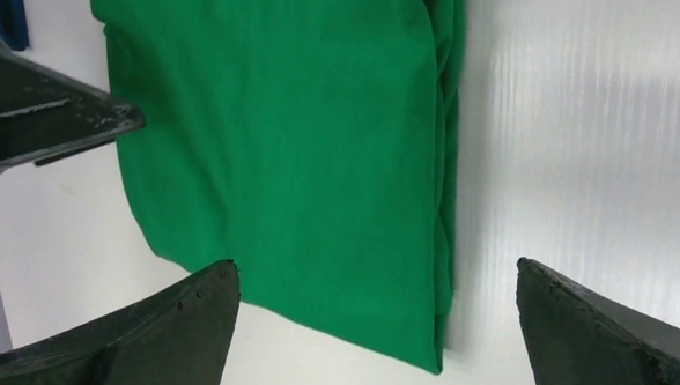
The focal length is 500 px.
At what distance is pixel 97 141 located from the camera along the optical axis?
0.921 feet

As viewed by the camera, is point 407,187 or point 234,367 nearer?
point 407,187

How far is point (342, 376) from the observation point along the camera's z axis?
0.317 m

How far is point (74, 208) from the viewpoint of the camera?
492 mm

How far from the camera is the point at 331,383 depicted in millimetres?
326

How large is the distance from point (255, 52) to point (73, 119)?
3.98 inches

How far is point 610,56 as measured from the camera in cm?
18.1

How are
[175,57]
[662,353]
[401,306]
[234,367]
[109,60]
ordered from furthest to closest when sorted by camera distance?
[234,367] → [109,60] → [175,57] → [401,306] → [662,353]

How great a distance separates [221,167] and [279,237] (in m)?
0.058

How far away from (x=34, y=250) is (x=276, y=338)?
1.230ft

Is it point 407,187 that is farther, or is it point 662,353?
point 407,187

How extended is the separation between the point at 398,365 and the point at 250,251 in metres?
0.109

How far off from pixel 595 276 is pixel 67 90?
27.1 cm

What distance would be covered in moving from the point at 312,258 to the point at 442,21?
140 mm

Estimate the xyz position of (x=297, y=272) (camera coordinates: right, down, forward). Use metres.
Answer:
(-0.023, 0.045, 0.285)

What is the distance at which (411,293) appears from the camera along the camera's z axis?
9.33 inches

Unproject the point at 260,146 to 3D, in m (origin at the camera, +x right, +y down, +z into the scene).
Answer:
(-0.043, -0.025, 0.281)

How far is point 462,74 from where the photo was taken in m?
0.220

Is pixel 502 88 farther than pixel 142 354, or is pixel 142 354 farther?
pixel 502 88

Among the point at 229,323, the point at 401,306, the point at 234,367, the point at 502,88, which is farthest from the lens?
the point at 234,367

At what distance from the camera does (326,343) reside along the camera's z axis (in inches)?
12.54

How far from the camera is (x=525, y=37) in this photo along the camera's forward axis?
19.9cm

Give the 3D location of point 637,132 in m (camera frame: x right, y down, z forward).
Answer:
(0.113, -0.023, 0.181)
